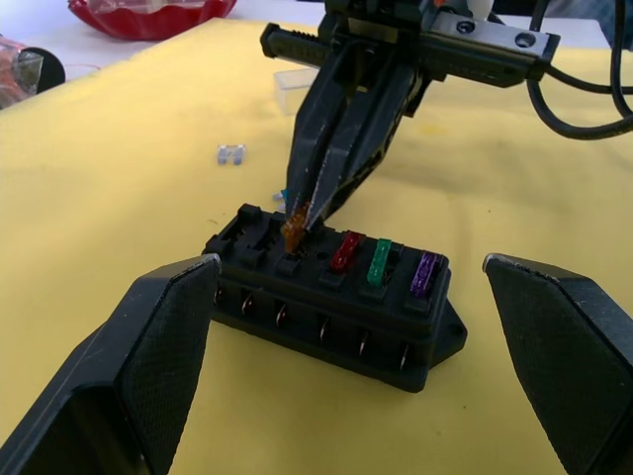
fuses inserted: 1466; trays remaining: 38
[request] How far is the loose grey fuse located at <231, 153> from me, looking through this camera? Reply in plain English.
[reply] I'd estimate 254mm.
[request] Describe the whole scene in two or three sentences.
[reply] A black fuse box with several coloured blade fuses sits on a yellow surface while a robot arm with slim black fingers reaches down to it. A clear fuse and a small clear container lie on the surface behind it, with a red dish near the top left. Two dark gripper fingers frame the view at the lower left and right.
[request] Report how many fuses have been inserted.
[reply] 1466 fuses
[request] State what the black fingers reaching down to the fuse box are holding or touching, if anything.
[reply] They are holding an orange-brown fuse at the fuse box.
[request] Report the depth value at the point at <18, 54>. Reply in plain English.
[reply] About 354mm from the camera.
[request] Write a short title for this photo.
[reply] Robotic Fuse Box Assembly
